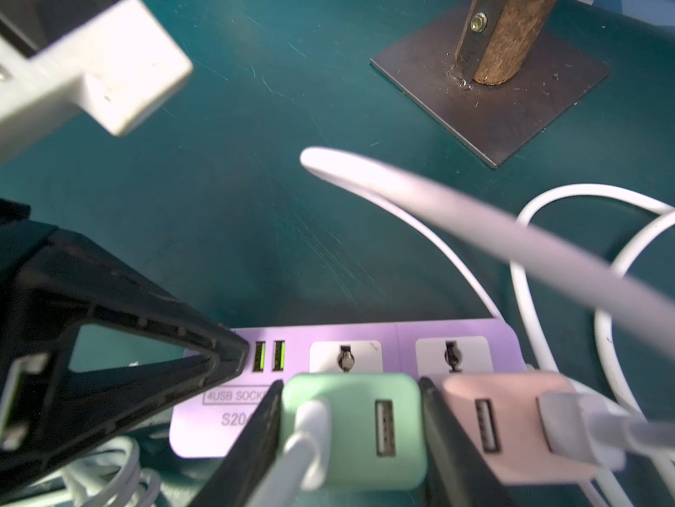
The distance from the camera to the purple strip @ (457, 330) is 5.5 inches.
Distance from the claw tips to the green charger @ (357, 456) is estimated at 0.6 inches.
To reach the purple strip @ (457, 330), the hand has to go right.
